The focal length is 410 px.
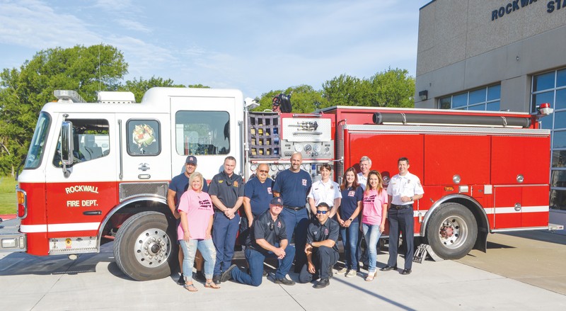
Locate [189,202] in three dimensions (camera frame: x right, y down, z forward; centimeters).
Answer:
(-130, 66, 568)

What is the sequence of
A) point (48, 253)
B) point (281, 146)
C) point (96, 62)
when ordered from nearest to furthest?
point (48, 253)
point (281, 146)
point (96, 62)

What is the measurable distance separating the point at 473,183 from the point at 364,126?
2455mm

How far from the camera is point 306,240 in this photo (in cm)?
635

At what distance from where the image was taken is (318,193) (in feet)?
20.9

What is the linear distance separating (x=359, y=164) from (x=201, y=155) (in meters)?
2.75

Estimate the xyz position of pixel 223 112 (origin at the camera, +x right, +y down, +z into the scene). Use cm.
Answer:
(-97, -69, 657)

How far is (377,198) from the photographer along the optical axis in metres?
6.38

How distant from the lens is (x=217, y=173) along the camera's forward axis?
6230mm

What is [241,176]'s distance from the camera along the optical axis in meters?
6.57

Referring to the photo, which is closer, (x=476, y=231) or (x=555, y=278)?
(x=555, y=278)

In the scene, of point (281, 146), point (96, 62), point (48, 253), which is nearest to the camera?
point (48, 253)

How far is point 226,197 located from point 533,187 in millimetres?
6159

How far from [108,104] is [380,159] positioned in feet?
15.2

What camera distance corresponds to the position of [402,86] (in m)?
52.4

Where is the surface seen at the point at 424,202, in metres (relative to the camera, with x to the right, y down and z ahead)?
(2.60, 0.87, 7.45)

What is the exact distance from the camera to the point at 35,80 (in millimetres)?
35406

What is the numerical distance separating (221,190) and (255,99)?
1681mm

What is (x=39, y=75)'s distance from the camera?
118 ft

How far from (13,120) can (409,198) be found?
4115cm

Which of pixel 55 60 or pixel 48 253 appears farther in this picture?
pixel 55 60

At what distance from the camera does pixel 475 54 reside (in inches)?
625

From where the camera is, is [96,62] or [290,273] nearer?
[290,273]
